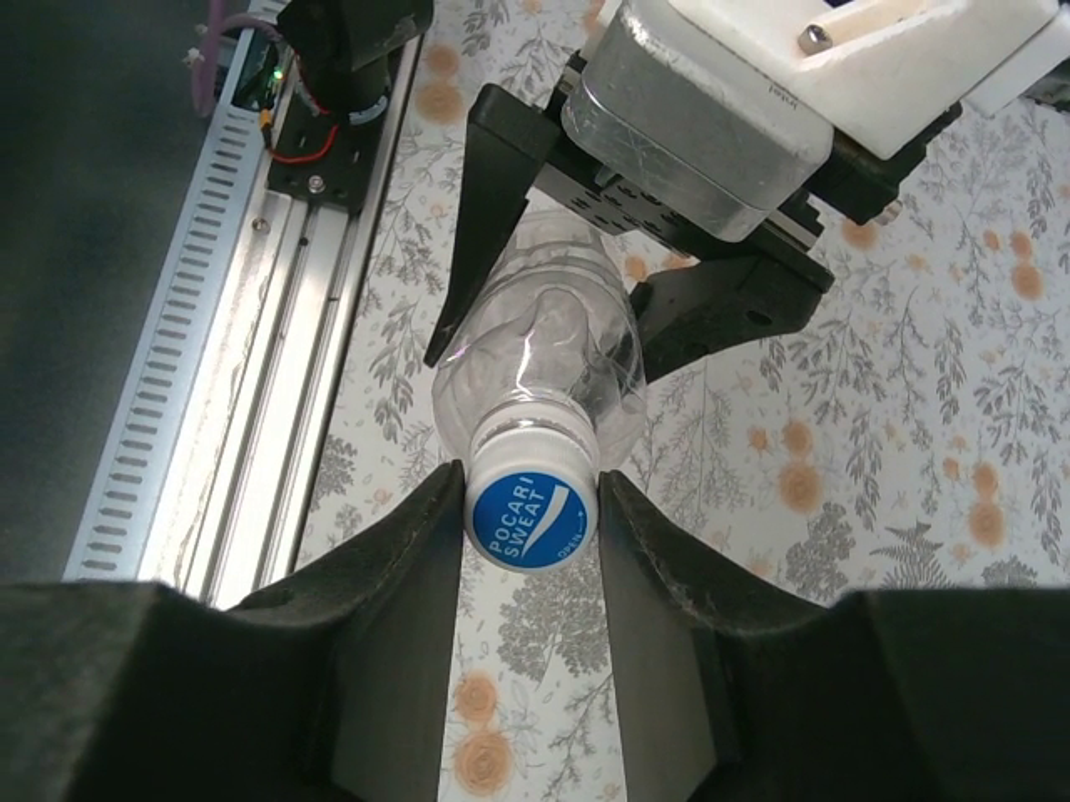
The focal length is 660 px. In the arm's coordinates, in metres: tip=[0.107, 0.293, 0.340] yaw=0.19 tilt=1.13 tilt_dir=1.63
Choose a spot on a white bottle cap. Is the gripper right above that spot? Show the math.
White bottle cap: pixel (532, 466)
Spot straight below the gripper: (530, 482)
Offset right in the image ~ -0.004 m
Offset up in the image ~ 0.002 m
Image right, in the arm's axes = (cos(yaw), sin(yaw)) = (cos(0.19), sin(0.19)) = (0.982, 0.189)
Image up, in the arm's axes = (-sin(yaw), cos(yaw)) = (-0.189, 0.982)
Move = offset right * image right + offset up * image up = -0.004 * (0.982, 0.189) + 0.002 * (-0.189, 0.982) = (-0.004, 0.001) m
Target = tip + move = (0.107, 0.293) + (-0.004, 0.001) = (0.103, 0.294) m
Distance to move = sqrt((-0.004)**2 + 0.001**2) = 0.004 m
Lined up (within 0.02 m)? 0.004 < 0.02, so yes
